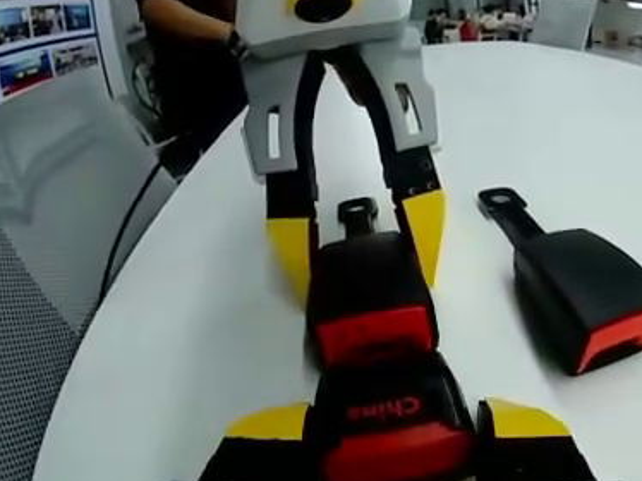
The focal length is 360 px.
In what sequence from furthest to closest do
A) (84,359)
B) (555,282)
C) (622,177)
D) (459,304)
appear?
1. (622,177)
2. (84,359)
3. (459,304)
4. (555,282)

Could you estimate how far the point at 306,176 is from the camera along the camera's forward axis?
182mm

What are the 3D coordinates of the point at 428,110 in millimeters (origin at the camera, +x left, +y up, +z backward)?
(-53, 66, -170)

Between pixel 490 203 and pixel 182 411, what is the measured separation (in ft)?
0.732

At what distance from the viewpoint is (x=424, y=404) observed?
10.1cm

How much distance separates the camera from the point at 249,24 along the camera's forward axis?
0.423 feet

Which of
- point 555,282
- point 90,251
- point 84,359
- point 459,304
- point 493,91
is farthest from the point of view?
point 493,91

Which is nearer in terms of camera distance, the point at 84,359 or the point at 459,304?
the point at 459,304

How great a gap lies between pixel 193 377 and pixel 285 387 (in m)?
0.052

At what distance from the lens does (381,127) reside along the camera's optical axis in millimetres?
180

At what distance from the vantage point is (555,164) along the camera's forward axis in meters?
0.270

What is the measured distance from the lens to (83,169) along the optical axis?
315mm

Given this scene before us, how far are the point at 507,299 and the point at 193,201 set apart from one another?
0.318 m

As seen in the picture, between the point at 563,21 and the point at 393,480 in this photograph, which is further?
the point at 563,21

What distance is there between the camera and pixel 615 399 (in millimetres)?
96

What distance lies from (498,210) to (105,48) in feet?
7.467

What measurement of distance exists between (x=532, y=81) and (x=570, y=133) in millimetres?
318

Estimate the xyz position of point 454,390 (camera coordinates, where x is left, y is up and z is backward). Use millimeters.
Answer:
(-42, -49, -105)

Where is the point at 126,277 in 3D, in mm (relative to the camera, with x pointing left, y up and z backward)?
(164, -29, -270)

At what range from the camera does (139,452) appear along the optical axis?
13.0 cm

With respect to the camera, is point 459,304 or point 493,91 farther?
point 493,91

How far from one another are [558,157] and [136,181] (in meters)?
0.447

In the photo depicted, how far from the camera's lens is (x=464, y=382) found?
12.9cm
